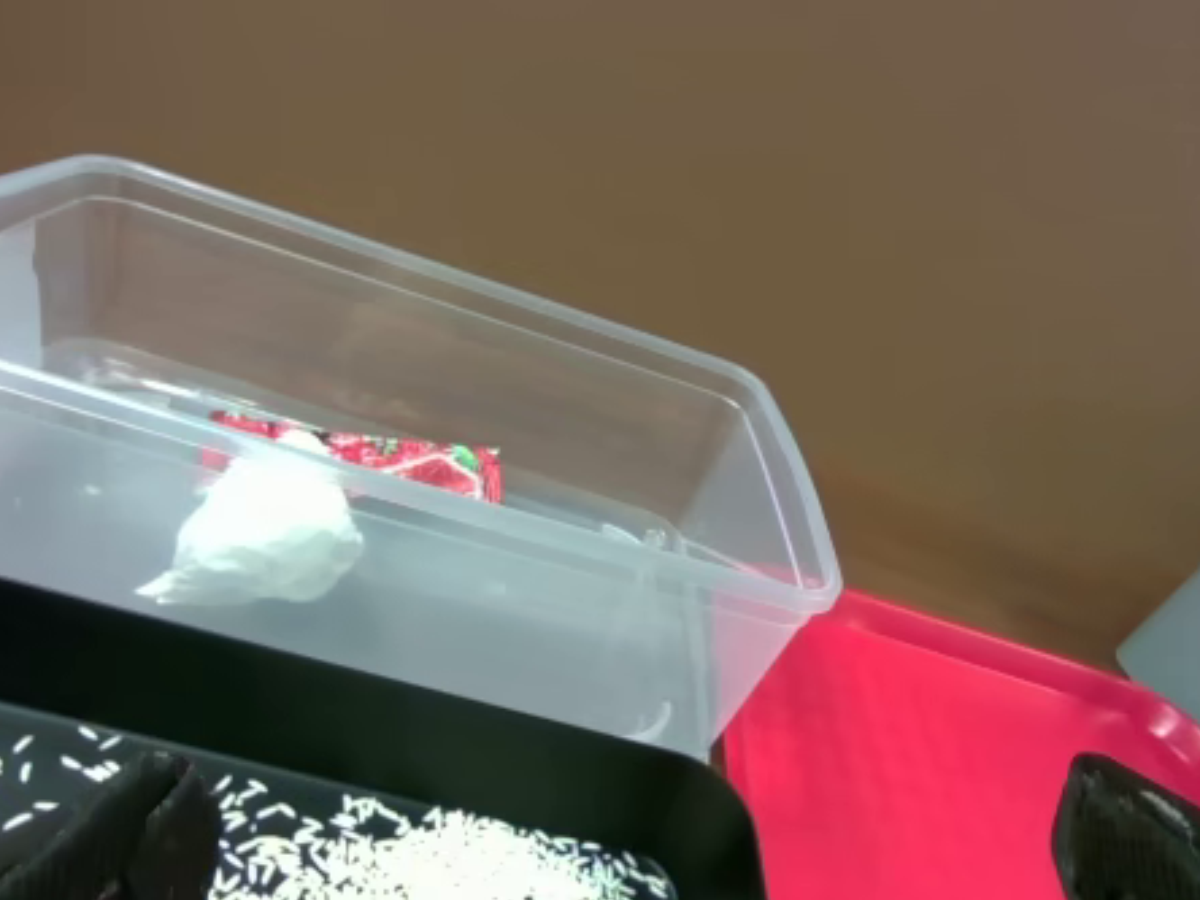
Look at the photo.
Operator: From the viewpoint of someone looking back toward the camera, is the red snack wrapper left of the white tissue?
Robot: Yes
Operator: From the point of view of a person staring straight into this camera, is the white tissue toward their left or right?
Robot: Right
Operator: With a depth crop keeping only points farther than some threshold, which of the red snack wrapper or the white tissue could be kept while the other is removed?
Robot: The red snack wrapper
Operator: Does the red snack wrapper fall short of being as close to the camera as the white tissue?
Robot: Yes
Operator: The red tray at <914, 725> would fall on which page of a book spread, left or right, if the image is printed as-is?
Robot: Right
